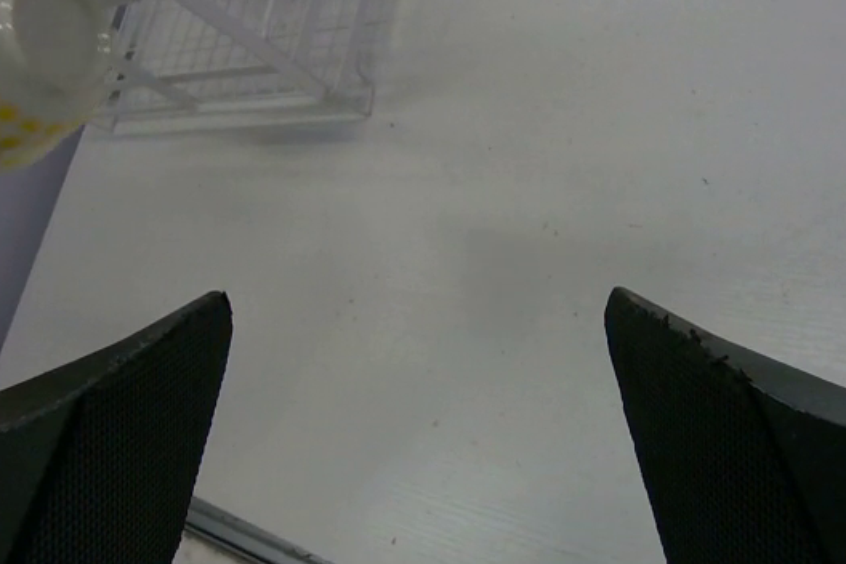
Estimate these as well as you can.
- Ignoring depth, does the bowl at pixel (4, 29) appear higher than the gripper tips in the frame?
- yes
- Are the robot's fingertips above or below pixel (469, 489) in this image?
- above
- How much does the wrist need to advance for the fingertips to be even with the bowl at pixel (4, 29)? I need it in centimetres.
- 13.0 cm
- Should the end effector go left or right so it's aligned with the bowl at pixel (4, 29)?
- left
